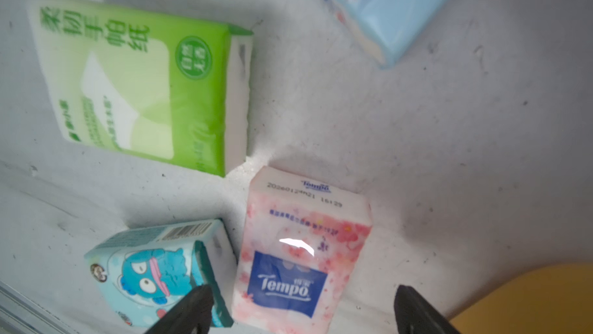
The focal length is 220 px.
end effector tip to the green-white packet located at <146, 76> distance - 10.0cm.
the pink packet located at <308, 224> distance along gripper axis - 0.8cm.
